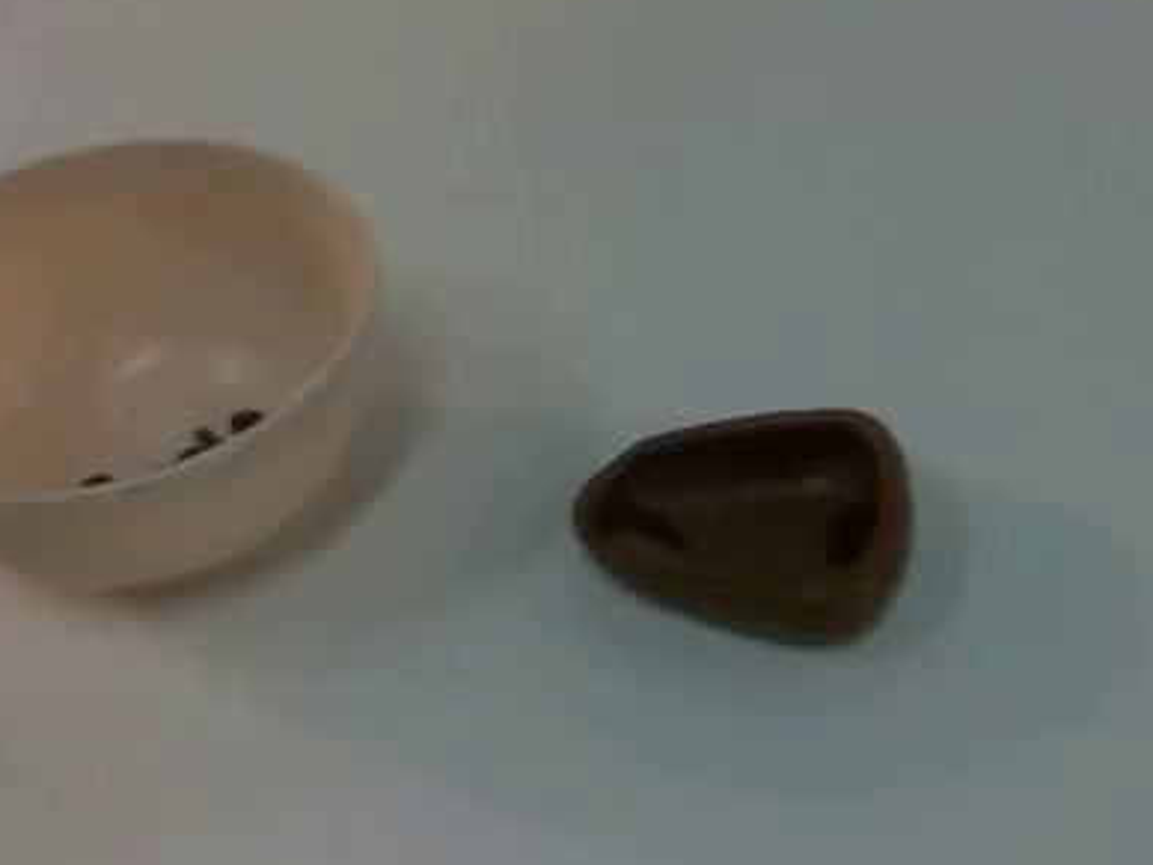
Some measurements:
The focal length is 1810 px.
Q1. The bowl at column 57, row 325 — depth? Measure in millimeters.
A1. 546mm

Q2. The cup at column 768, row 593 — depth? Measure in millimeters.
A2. 482mm

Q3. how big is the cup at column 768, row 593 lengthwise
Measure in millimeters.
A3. 94mm

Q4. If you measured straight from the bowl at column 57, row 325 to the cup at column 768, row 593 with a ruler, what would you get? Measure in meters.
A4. 0.237m

